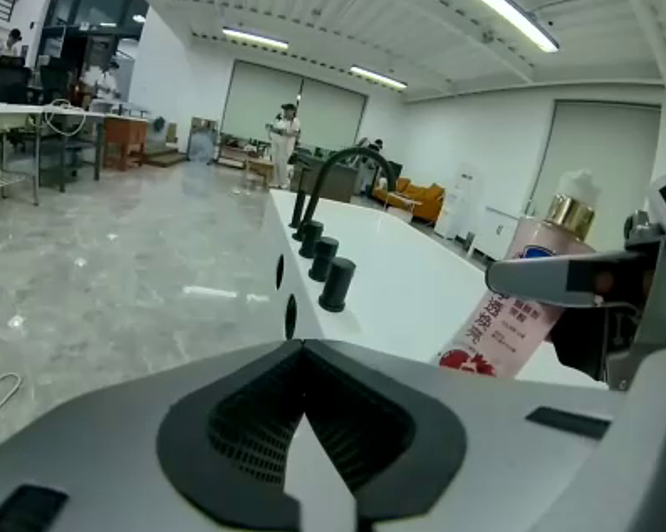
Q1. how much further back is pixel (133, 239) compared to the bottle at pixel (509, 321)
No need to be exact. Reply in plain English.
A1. Compared with the bottle at pixel (509, 321), pixel (133, 239) is farther from the lens by 123 centimetres.

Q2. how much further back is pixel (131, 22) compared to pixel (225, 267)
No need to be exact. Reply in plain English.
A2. Compared with pixel (225, 267), pixel (131, 22) is farther from the lens by 154 centimetres.

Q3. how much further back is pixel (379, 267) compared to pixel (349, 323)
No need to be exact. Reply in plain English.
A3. Compared with pixel (349, 323), pixel (379, 267) is farther from the lens by 26 centimetres.

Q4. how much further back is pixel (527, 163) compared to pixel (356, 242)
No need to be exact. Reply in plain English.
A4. Compared with pixel (356, 242), pixel (527, 163) is farther from the lens by 235 centimetres.

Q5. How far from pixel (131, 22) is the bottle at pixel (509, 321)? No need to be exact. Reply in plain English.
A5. The actual distance between the bottle at pixel (509, 321) and pixel (131, 22) is close to 791 centimetres.

